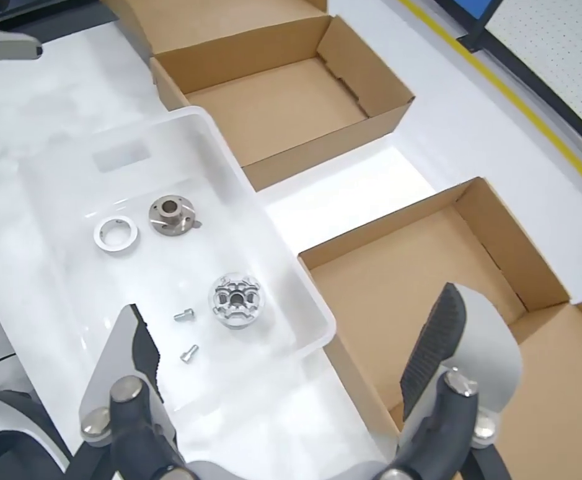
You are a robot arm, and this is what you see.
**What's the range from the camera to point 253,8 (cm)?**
That's 49.4 cm.

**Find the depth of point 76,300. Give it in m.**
Its depth is about 0.329 m.

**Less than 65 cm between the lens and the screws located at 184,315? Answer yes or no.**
Yes

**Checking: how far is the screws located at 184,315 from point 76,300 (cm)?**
That's roughly 11.8 cm.

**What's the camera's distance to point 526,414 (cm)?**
Around 27.1 cm.

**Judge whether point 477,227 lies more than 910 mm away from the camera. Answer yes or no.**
No

